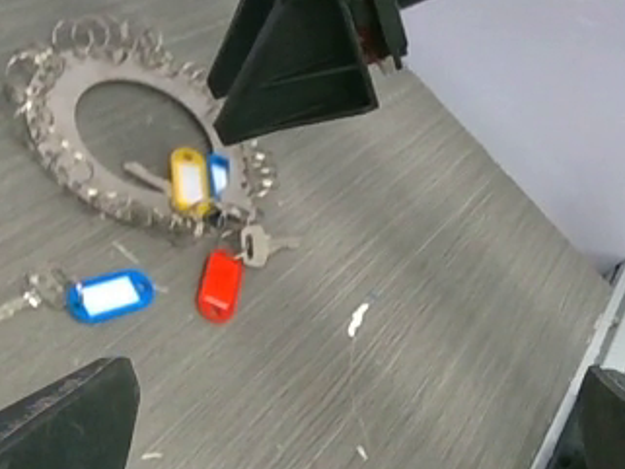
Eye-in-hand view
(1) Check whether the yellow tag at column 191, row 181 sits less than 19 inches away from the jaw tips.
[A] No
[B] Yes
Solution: [B]
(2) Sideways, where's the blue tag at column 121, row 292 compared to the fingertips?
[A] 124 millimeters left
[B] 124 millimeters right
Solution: [A]
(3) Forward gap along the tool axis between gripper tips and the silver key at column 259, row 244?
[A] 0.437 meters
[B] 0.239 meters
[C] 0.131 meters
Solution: [B]
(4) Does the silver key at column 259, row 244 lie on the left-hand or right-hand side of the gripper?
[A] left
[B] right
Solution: [A]
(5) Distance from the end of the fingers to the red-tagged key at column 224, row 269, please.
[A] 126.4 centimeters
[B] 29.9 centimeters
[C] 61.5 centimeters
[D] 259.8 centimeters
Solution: [B]
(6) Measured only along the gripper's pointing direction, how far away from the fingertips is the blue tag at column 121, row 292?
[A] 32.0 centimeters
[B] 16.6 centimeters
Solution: [B]
